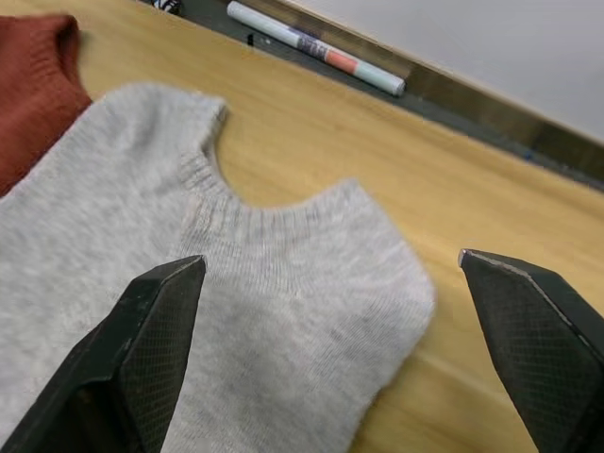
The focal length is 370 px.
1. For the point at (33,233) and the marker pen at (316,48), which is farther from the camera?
The marker pen at (316,48).
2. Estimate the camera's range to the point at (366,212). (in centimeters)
15.2 cm.
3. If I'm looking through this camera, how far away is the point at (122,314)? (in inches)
2.7 in.
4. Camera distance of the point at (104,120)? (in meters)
0.172 m.
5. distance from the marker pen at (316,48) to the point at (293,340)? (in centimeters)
103.4 cm.
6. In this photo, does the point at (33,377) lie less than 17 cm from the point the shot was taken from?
Yes.
